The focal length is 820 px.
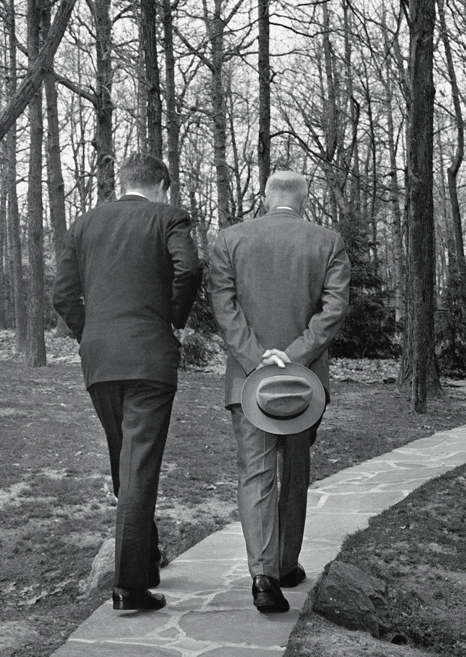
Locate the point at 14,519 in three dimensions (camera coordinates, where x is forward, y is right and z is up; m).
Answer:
(7.01, -1.88, -1.64)

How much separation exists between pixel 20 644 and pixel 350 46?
81.0 feet

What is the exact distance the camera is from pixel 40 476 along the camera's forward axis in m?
8.38

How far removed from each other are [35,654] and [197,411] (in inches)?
348

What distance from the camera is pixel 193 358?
63.2 feet

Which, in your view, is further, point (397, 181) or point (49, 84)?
point (397, 181)

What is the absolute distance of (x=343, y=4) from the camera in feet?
64.9

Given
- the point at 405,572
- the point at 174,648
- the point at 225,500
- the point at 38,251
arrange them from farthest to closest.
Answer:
the point at 38,251 > the point at 225,500 > the point at 405,572 > the point at 174,648

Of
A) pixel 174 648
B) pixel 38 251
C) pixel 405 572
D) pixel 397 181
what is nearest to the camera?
pixel 174 648

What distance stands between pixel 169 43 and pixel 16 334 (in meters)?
12.6

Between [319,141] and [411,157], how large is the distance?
6.20 meters

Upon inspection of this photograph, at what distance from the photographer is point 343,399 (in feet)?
48.5

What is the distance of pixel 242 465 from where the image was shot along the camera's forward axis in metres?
4.19

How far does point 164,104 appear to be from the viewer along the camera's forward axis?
2187 cm

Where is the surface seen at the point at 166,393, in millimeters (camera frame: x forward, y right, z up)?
(4055, -330, -323)

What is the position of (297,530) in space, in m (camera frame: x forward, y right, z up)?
(4.28, 0.34, -1.05)

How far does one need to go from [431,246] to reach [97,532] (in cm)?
848

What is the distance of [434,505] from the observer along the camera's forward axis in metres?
6.95

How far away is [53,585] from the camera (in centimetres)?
573

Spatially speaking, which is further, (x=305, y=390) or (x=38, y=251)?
(x=38, y=251)

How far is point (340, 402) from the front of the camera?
567 inches

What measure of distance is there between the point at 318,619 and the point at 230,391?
4.13 feet
